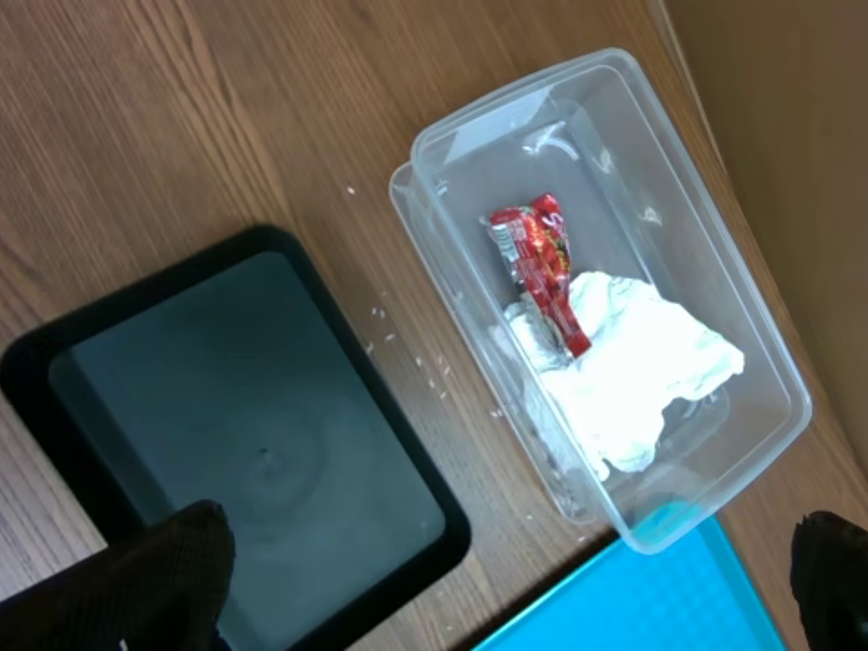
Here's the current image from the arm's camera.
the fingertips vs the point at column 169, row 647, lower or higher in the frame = higher
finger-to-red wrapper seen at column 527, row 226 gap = 0.39 metres
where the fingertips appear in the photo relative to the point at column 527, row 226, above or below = below
